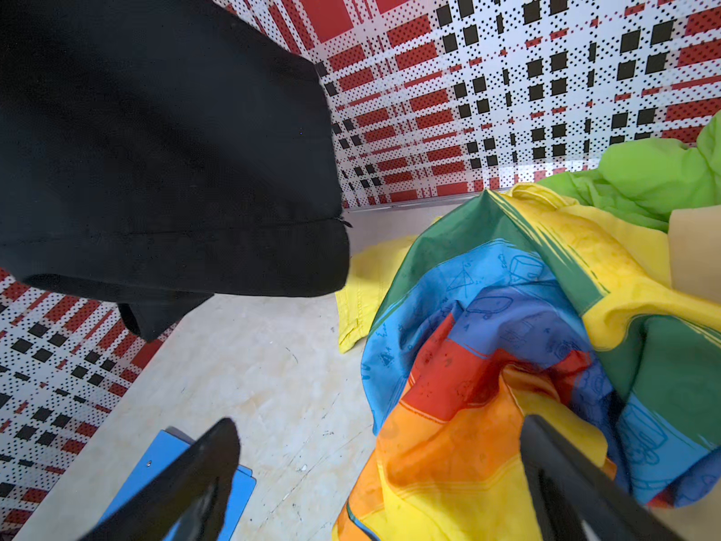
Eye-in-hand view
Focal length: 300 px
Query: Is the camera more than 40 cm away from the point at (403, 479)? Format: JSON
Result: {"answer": false}
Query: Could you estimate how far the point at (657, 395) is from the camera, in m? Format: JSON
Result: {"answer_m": 0.171}
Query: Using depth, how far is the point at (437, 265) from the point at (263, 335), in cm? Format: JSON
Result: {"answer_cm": 41.0}
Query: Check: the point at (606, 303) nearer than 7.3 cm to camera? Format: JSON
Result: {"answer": false}
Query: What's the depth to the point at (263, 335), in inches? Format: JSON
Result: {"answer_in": 22.8}
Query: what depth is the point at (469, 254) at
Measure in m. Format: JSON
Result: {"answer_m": 0.267}
